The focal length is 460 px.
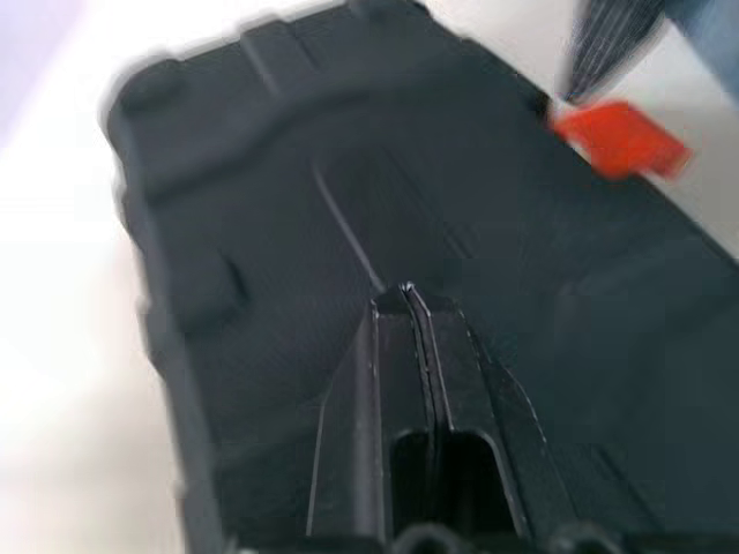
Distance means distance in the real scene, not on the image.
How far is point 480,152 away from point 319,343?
0.231 feet

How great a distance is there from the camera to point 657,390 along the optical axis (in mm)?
91

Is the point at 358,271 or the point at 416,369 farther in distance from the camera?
the point at 358,271

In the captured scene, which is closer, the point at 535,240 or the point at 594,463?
the point at 594,463

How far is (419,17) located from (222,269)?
12.0 cm

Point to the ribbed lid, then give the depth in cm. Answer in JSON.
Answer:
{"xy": [288, 231], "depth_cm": 11.4}

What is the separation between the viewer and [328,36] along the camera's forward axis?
16.2 centimetres

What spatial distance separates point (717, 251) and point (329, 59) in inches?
4.94

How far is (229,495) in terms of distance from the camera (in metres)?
0.08

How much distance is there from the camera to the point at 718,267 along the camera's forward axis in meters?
0.10

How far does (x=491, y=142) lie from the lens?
0.13 metres

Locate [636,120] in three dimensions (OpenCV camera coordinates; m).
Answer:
(0.076, -0.045, 0.128)

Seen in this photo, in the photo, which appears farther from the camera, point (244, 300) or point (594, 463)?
point (244, 300)

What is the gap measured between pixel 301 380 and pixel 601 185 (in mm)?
91

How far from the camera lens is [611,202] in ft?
0.38

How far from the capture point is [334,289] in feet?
0.34

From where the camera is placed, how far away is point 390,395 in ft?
0.20

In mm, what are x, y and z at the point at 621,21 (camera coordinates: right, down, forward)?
(83, -85, 148)
